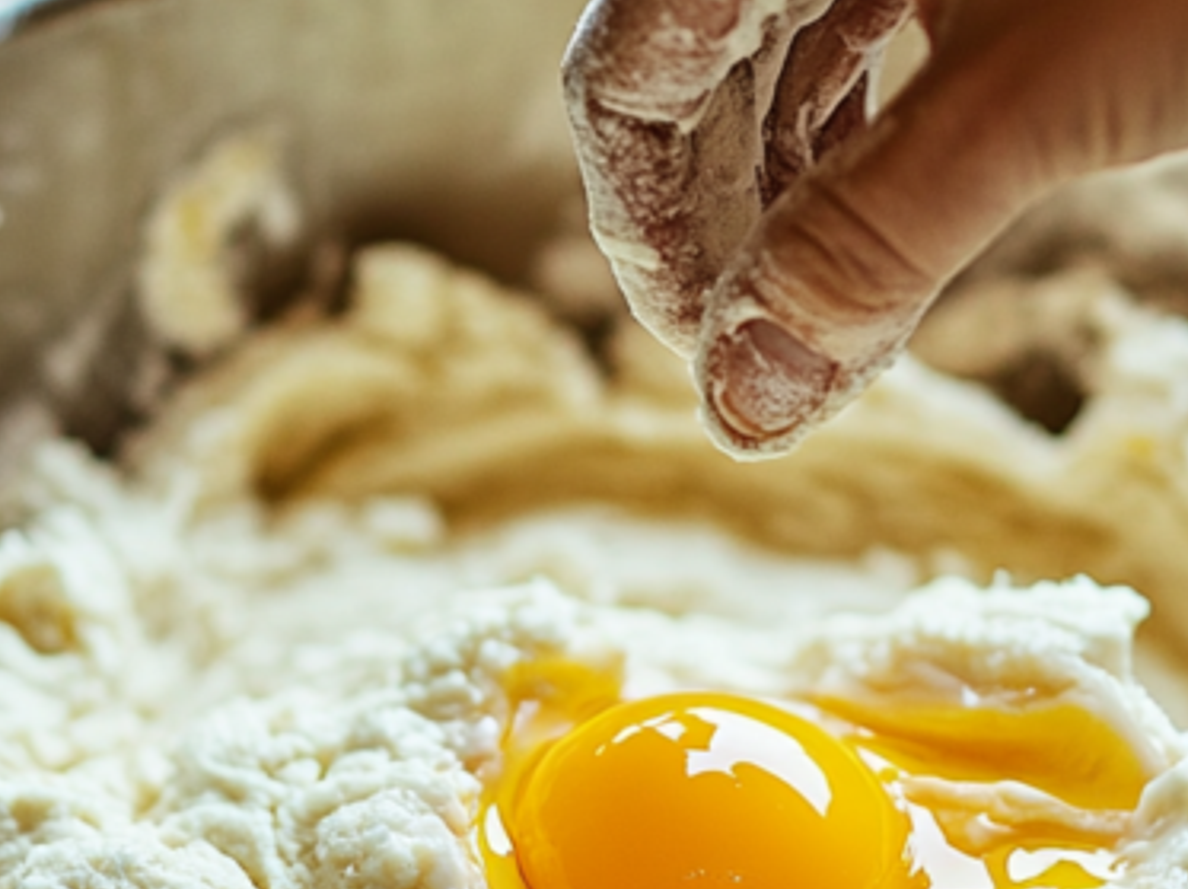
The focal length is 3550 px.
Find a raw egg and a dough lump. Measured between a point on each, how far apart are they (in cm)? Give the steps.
Raw egg: pixel (772, 849), depth ≈ 40.2 cm
Dough lump: pixel (323, 731), depth ≈ 42.4 cm
Gap in the image plane ≈ 5.5 cm
Depth gap = 42.4 − 40.2 = 2.2 cm
Distance = √(gap in the image plane² + depth gap²) = √(5.5² + 2.2²) = 5.9 cm
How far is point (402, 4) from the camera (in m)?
0.48
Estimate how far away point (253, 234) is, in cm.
49.4
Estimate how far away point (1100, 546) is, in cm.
48.6
